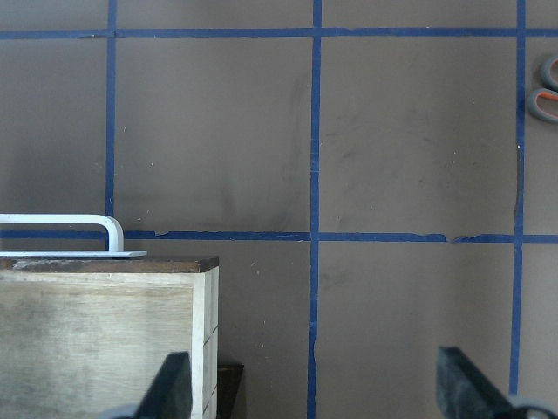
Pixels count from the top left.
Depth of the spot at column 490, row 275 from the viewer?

47.1 cm.

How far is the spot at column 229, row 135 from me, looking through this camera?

47.3 cm.

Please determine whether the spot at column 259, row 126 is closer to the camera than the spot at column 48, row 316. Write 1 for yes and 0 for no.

0

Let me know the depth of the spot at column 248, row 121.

47.2 cm.

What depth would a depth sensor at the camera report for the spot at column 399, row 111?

46.7 cm.

